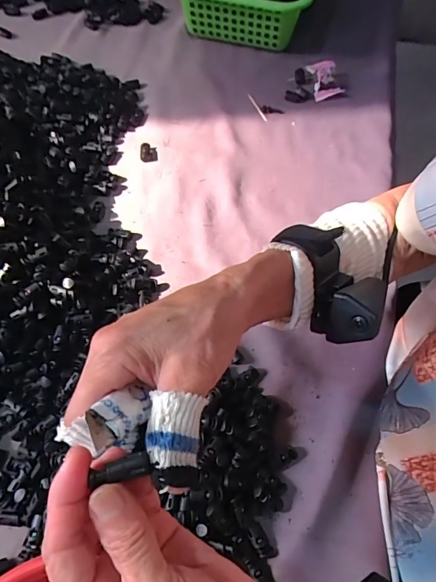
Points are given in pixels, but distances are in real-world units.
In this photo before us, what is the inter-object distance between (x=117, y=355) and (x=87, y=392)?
0.074 ft

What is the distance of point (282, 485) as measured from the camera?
1.114ft

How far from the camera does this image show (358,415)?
36.7cm

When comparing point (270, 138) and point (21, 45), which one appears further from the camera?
point (21, 45)

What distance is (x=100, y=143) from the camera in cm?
56.3

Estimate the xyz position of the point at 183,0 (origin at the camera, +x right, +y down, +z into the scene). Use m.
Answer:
(-0.053, -0.429, 0.651)

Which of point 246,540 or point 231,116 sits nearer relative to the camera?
point 246,540

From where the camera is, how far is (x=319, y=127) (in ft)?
1.978

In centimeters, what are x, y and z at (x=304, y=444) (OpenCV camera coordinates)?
(8.1, 14.6, 36.3)

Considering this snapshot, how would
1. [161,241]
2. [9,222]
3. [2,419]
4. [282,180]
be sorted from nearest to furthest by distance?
[2,419] → [9,222] → [161,241] → [282,180]

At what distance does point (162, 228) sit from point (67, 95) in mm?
246

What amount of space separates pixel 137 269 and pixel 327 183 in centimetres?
27.7

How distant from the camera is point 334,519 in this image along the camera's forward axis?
32.8 centimetres

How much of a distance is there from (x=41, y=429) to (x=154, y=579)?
0.257 metres

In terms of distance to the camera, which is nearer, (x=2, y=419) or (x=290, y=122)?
(x=2, y=419)

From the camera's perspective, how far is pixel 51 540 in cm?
15.3

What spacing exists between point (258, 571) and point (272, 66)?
0.688m

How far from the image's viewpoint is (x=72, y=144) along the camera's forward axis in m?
0.538

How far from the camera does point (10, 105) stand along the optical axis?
52.9 centimetres

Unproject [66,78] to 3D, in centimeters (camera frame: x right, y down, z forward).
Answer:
(-21.1, -28.9, 58.3)

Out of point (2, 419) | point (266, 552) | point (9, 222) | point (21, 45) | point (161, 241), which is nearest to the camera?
point (266, 552)

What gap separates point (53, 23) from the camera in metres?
0.726

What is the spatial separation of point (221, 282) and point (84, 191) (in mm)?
350
